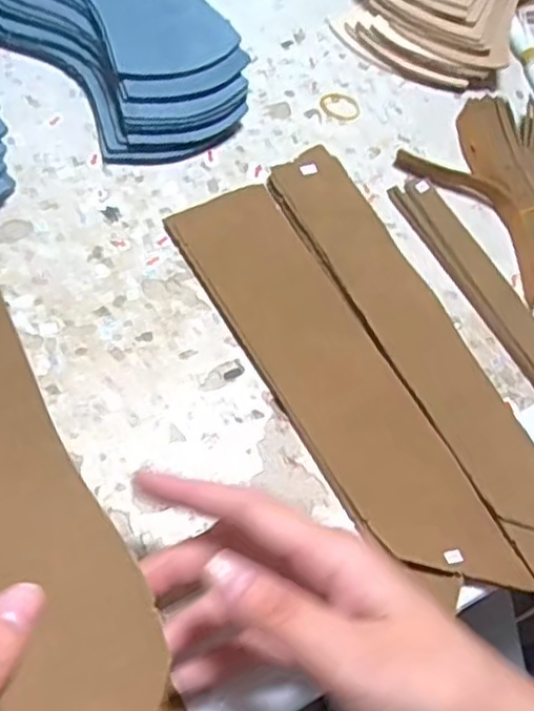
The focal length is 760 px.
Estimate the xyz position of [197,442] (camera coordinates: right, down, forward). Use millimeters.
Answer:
(-32, 40, 348)

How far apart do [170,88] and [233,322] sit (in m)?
0.127

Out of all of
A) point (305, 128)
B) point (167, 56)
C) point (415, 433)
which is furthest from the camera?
point (305, 128)

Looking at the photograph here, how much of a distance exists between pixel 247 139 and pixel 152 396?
16.3cm

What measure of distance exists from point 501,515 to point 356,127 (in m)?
0.235

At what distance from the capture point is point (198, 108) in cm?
39.9

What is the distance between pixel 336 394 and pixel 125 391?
99 mm

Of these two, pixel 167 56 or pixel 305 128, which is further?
pixel 305 128

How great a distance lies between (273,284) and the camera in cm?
37.8

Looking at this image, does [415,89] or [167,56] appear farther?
[415,89]

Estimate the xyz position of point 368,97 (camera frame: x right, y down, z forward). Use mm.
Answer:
(61, -154, 451)

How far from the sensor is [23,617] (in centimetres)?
22.9

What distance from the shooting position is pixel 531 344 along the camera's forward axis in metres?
0.379

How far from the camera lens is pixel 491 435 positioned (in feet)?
1.160

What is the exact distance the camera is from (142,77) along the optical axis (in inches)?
15.20

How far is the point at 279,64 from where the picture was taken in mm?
451

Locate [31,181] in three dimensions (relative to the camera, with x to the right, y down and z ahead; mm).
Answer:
(-121, -90, 395)

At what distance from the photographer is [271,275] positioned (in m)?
0.380

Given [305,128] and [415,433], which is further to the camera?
[305,128]

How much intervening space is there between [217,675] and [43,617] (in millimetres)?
79

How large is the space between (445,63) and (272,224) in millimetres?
156

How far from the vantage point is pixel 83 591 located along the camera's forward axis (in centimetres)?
24.5

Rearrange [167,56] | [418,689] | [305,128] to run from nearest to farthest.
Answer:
[418,689] → [167,56] → [305,128]
